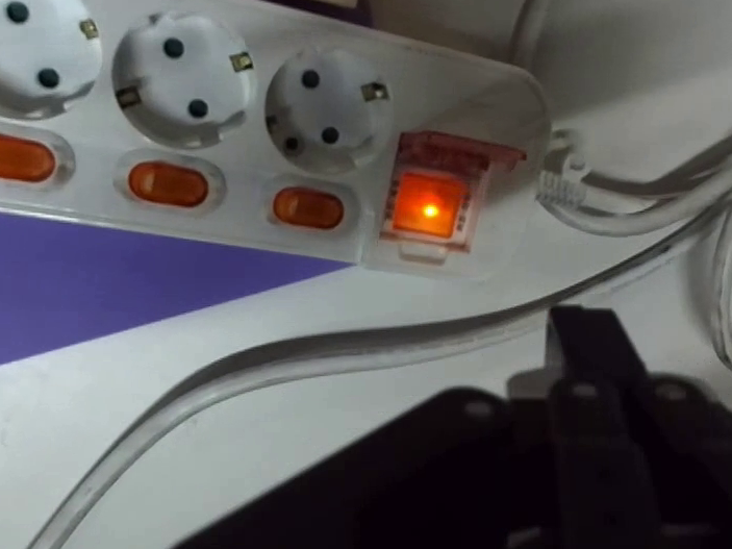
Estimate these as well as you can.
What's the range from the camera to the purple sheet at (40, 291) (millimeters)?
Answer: Approximately 273 millimeters.
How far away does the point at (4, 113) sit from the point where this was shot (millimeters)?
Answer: Approximately 224 millimeters.
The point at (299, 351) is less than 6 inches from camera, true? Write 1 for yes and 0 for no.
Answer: 0
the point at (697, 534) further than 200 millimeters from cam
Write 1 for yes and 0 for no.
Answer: 0
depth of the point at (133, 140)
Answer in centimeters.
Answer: Approximately 23 centimeters.
